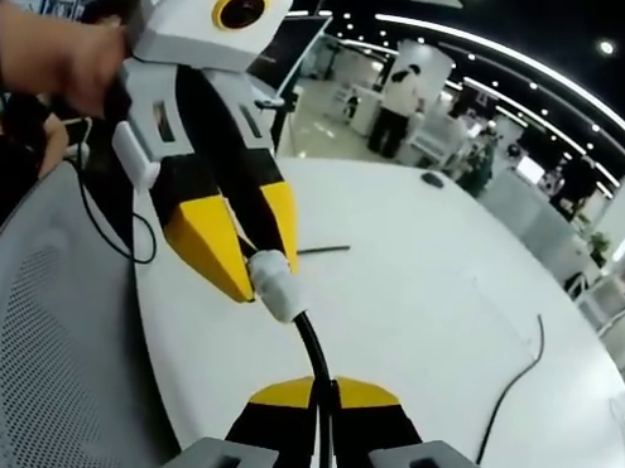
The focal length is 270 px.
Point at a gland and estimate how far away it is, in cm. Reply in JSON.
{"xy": [278, 283], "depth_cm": 11.2}
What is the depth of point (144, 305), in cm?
26.2
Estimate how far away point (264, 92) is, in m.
0.57
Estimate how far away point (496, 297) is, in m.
0.50
